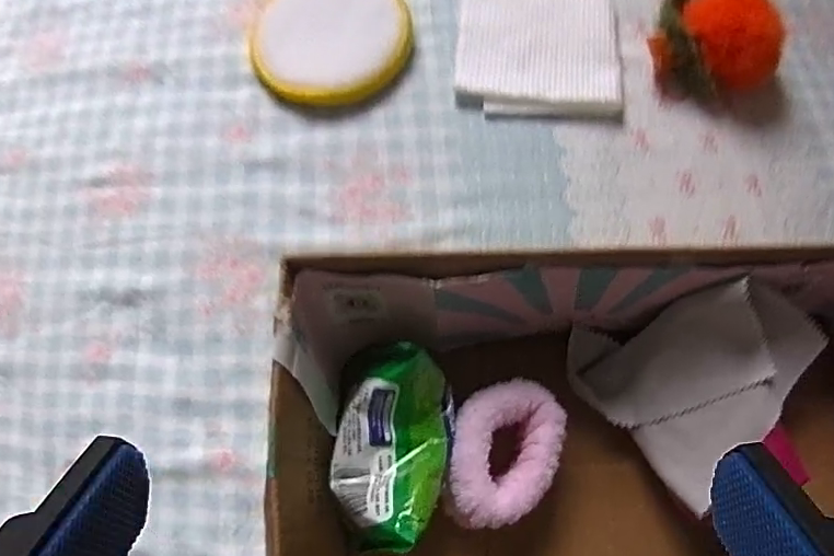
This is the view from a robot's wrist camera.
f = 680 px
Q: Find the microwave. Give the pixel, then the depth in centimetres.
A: No microwave in view.
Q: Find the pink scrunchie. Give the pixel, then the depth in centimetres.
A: column 504, row 455, 31.9 cm
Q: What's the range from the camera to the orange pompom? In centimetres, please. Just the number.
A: 38.2
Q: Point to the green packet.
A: column 389, row 450
